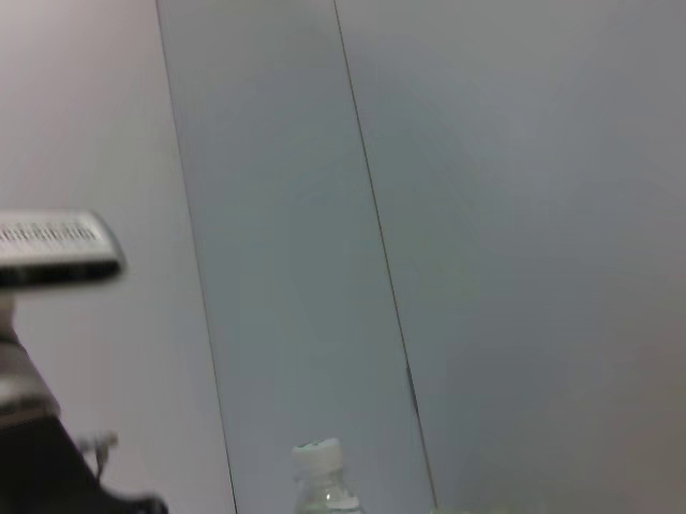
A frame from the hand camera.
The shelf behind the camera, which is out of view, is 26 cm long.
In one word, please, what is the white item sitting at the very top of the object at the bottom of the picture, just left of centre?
Cap
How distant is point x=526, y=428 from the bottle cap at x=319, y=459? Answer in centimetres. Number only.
25.8
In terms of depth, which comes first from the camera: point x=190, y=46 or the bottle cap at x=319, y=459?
bottle cap at x=319, y=459
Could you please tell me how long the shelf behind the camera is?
The shelf behind the camera is 26 cm long.
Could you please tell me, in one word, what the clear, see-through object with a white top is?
Bottle
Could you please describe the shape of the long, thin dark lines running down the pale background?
Straight and slightly slanted
